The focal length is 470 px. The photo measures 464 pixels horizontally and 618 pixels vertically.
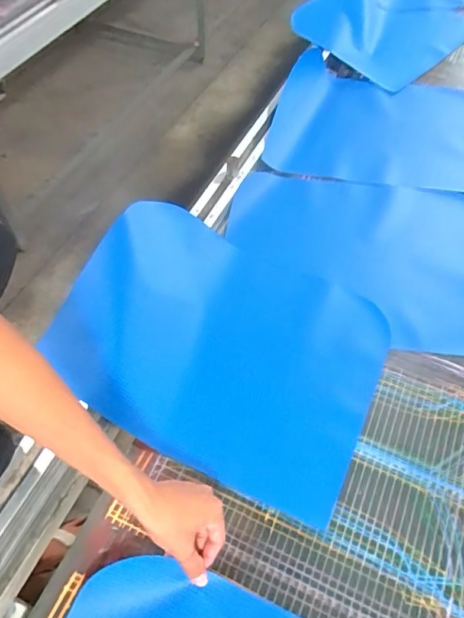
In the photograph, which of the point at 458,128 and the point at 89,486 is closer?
the point at 458,128

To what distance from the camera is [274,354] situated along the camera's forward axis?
70.5cm

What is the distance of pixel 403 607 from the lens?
1.725ft

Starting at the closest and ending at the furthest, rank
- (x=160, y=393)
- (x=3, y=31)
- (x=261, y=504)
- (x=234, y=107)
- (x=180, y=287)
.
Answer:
(x=261, y=504) → (x=160, y=393) → (x=180, y=287) → (x=3, y=31) → (x=234, y=107)

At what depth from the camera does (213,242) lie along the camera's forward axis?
79.6 centimetres

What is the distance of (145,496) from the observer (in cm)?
46.0

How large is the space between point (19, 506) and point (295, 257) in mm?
554

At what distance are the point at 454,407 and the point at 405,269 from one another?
250 mm

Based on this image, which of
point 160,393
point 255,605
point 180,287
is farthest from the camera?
point 180,287

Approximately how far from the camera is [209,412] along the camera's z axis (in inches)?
25.65

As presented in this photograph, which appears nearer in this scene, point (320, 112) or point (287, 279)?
point (287, 279)

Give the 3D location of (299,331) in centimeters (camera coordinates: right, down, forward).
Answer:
(10.5, 3.6, 72.7)

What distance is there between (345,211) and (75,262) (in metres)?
1.310

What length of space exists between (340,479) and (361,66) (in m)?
1.144

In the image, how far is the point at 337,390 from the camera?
0.675 meters

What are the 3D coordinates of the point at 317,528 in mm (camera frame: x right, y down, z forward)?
(104, 268, 567)

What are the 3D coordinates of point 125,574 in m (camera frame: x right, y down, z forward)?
(-0.120, 0.299, 0.520)

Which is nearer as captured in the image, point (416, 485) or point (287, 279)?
point (416, 485)

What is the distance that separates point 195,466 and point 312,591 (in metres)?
0.198

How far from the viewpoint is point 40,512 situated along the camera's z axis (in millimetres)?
568

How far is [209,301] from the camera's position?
73.3 cm

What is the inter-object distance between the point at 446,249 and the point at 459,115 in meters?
0.439

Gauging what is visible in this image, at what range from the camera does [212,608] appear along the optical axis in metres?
0.511
